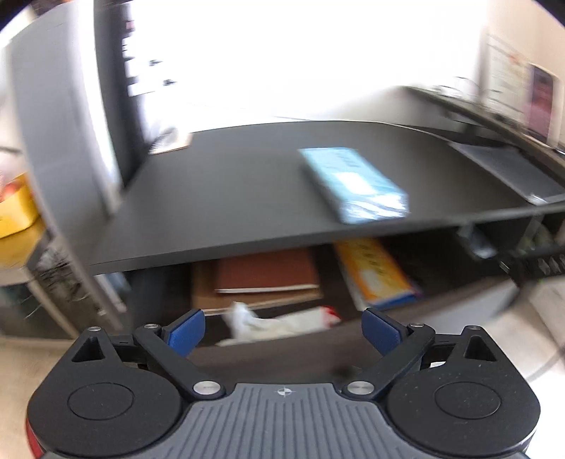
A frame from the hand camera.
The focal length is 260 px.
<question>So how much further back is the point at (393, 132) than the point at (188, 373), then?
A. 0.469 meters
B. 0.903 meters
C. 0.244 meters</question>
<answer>A</answer>
